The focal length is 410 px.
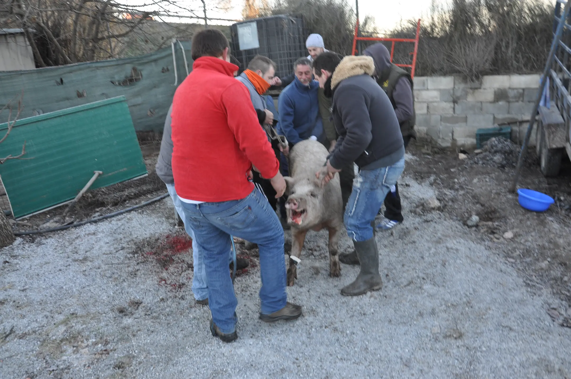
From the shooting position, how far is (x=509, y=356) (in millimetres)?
2936

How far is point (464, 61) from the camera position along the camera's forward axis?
8133 mm

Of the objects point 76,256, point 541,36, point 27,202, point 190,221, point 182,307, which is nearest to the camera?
point 190,221

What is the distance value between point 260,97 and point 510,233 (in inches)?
133

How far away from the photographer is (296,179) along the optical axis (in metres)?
4.10

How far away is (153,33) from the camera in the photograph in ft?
34.9

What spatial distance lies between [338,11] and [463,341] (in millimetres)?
8962

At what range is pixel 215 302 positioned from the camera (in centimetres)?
323

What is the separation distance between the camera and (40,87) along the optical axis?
7629mm

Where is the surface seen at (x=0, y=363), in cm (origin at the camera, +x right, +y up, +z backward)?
(-229, -140, -326)

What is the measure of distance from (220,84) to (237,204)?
835mm

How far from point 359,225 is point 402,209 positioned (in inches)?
92.5

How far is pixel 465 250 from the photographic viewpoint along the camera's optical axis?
452 cm

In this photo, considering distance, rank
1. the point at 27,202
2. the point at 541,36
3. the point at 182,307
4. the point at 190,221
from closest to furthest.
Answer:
the point at 190,221, the point at 182,307, the point at 27,202, the point at 541,36

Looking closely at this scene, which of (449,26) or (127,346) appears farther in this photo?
(449,26)

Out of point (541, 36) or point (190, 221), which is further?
point (541, 36)

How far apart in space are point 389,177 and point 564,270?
2.14 metres

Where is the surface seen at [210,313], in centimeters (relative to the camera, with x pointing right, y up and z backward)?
(-70, -116, -379)

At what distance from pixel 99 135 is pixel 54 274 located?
294cm

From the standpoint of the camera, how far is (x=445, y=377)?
2.80m

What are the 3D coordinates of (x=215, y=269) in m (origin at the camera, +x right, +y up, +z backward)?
(-0.54, -0.62, -3.16)

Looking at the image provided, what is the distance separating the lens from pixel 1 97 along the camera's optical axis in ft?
23.7

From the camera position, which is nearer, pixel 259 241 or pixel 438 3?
pixel 259 241
